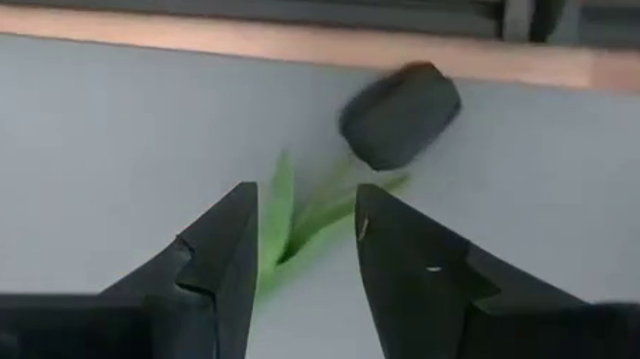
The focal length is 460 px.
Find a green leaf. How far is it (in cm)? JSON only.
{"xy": [276, 212], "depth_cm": 19.8}
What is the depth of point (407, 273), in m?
0.08
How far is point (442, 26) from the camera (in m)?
0.18
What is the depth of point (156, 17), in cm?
20.6
